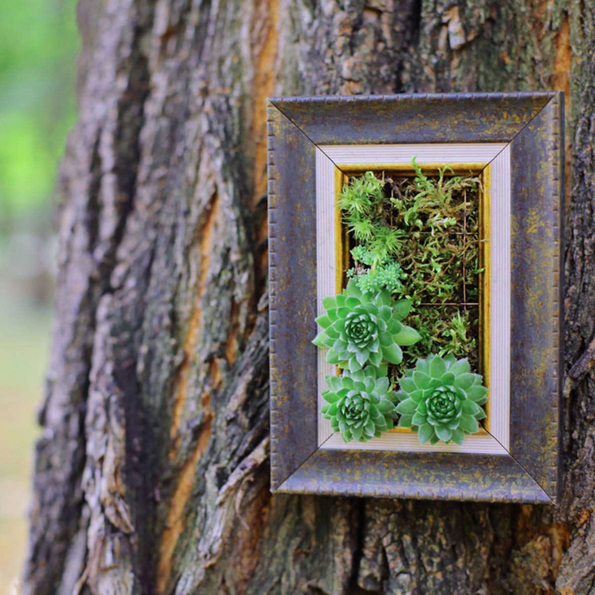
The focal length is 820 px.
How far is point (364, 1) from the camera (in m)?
0.63
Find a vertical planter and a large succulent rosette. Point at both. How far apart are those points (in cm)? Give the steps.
Vertical planter: pixel (503, 301), depth ≈ 56.3 cm
Large succulent rosette: pixel (363, 329), depth ≈ 54.7 cm
Difference in the image plane ≈ 9.8 cm
Depth difference = 56.3 - 54.7 = 1.6 cm
Total distance = √(difference in the image plane² + depth difference²) = √(9.8² + 1.6²) = 9.9 cm
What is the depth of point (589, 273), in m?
0.60
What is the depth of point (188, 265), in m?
0.67
